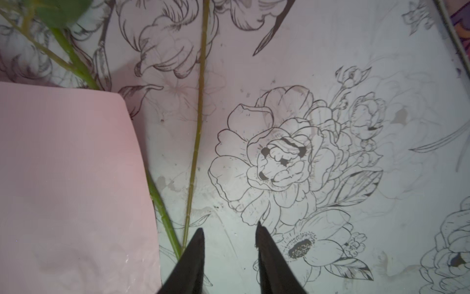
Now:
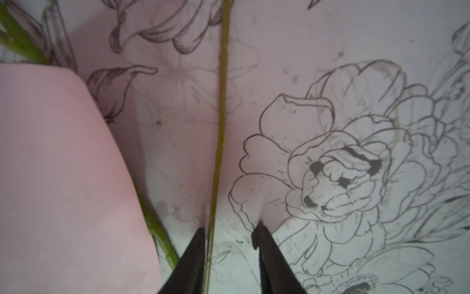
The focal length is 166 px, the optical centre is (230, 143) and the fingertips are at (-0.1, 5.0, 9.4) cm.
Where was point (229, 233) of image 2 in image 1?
[208, 200]
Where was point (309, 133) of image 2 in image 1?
[259, 129]
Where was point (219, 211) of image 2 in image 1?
[201, 183]
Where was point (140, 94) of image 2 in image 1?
[151, 102]
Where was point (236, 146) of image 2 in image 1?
[212, 136]
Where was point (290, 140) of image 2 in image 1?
[247, 133]
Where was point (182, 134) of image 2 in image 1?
[177, 128]
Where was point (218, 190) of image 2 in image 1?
[200, 167]
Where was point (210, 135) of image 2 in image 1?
[195, 129]
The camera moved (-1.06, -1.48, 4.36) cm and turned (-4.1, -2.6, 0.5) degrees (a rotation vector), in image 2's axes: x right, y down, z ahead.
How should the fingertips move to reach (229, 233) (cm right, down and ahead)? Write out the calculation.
Same point in image 1: (208, 200)
Lens distortion: small
With the camera's turn undone = (208, 200) rotated by (4.1, 2.6, -0.5) degrees = (216, 187)
Parallax in y = 187 − 233 = -46 px
Pixels from centre = 187 − 143 = 44 px
Depth = (focal length × move down − pixels from centre × move ahead) / parallax = (166 × (-1.48) − 44 × 4.36) / (-46) = (-245.68 − 191.84) / (-46) = -437.52 / (-46) = 9.5 cm
Right of the camera ≈ -0.1 cm
Down from the camera ≈ 4.9 cm
From the fingertips = (right, down, depth) − fingertips = (-0.1, 4.9, 9.5) − (-0.1, 5.0, 9.4) = (0.0, -0.1, 0.1) cm
Would the fingertips close on that exact spot? yes
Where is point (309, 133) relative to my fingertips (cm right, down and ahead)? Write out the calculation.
Same point in image 1: (259, 129)
Lens distortion: small
With the camera's turn undone = (259, 129) rotated by (4.1, 2.6, -0.5) degrees = (267, 116)
Parallax in x = 267 − 309 = -42 px
Pixels from centre = 267 − 230 = 37 px
Depth = (focal length × move right − pixels from centre × move ahead) / parallax = (166 × (-1.06) − 37 × 4.36) / (-42) = (-175.96 − 161.32) / (-42) = -337.28 / (-42) = 8.0 cm
Right of the camera = (x − centre x) × depth / focal length = (309 − 230) × 8.0 / 166 = 3.8 cm
Down from the camera = (y − centre y) × depth / focal length = (133 − 143) × 8.0 / 166 = -0.5 cm
From the fingertips = (right, down, depth) − fingertips = (3.8, -0.5, 8.0) − (-0.1, 5.0, 9.4) = (3.9, -5.5, -1.4) cm
Would the fingertips close on that exact spot? no
